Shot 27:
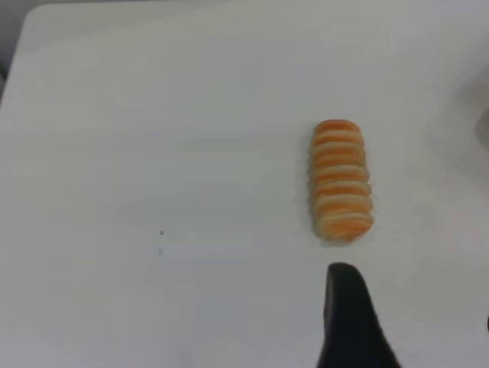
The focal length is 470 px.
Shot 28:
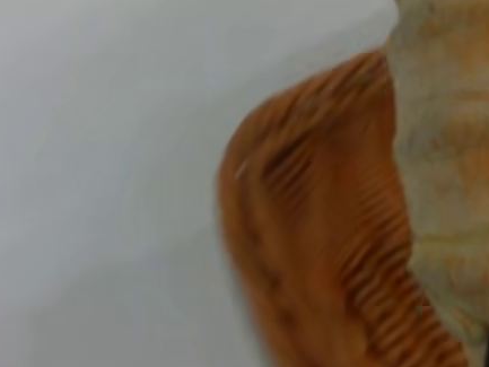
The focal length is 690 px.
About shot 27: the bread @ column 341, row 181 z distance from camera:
500mm
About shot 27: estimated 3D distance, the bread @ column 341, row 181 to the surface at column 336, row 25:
274mm
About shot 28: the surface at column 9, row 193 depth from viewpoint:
320mm
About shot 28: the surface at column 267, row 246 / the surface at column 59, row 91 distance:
126mm
